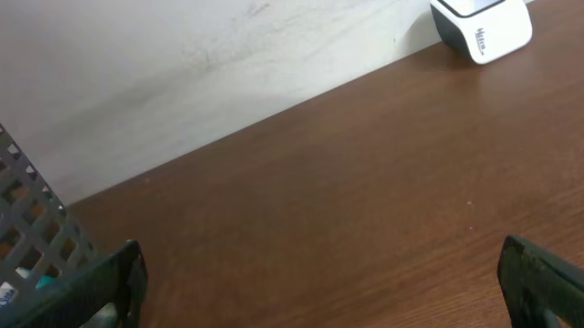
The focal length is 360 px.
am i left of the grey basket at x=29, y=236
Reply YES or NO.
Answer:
NO
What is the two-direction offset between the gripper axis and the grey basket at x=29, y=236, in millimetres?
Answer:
left 238 mm and down 131 mm
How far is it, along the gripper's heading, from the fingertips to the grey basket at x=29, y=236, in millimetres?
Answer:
about 148 mm
